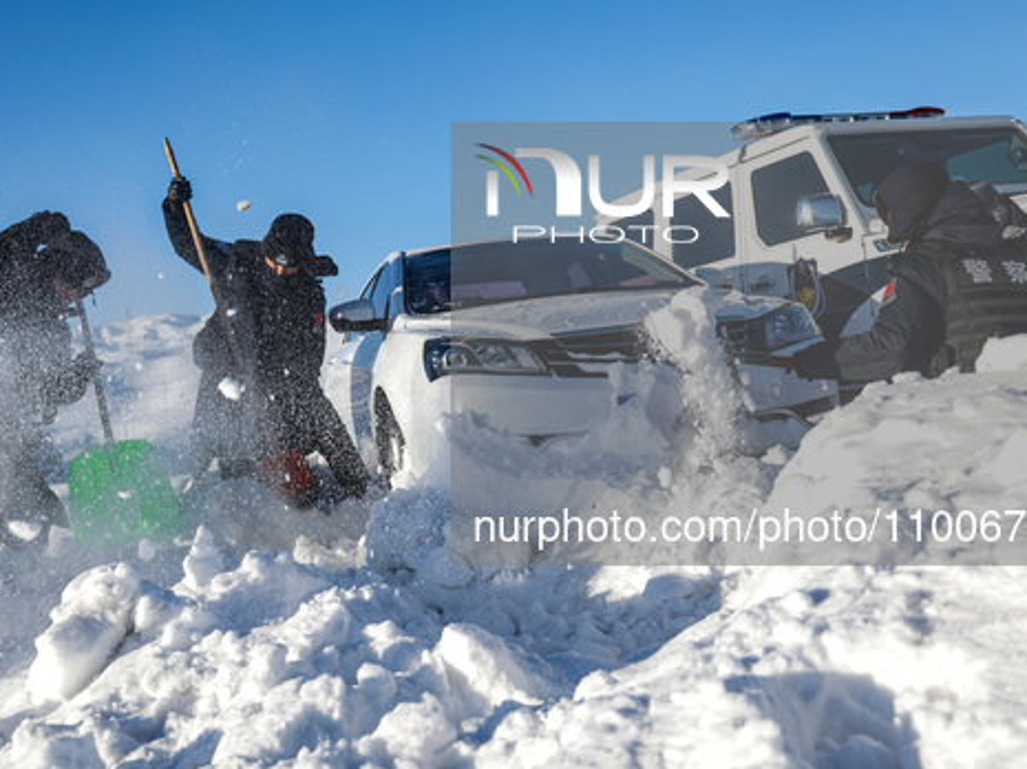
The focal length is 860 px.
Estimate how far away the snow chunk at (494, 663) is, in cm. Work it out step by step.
Edges: (442, 629), (550, 697)
Actual size ≈ 31.5 cm
Apparent size = √((550 − 442)² + (697 − 629)²) = 128 px
Depth = focal length × actual size / apparent size = 860 × 31.5 / 128 = 211.6 cm
